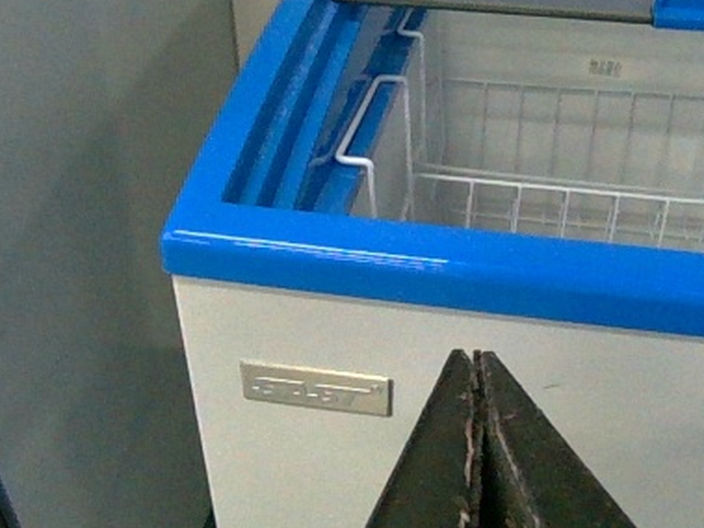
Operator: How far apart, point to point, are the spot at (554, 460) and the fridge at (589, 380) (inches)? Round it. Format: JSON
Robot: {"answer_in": 10}
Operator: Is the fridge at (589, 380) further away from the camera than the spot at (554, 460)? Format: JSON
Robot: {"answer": true}
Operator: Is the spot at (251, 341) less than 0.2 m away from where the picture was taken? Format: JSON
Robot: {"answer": false}
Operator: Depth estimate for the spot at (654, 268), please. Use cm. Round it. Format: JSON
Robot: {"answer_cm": 28}
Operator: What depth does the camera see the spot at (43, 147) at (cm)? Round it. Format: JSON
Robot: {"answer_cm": 52}
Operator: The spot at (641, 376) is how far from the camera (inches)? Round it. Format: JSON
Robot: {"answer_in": 12}
